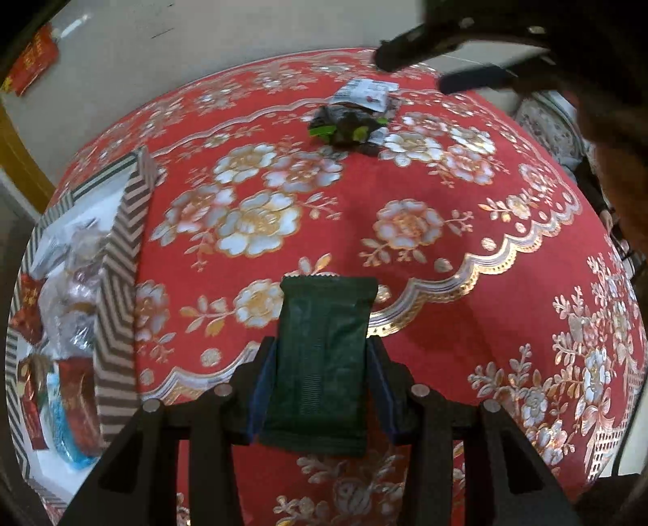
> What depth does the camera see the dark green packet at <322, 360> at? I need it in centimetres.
Approximately 10.8cm
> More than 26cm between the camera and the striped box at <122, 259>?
No
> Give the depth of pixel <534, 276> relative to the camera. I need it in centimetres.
Approximately 13.9cm
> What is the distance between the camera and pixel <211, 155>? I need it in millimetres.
Approximately 207mm
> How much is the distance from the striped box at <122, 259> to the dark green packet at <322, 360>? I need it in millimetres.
Approximately 147mm
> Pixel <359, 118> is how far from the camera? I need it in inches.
Approximately 6.8in
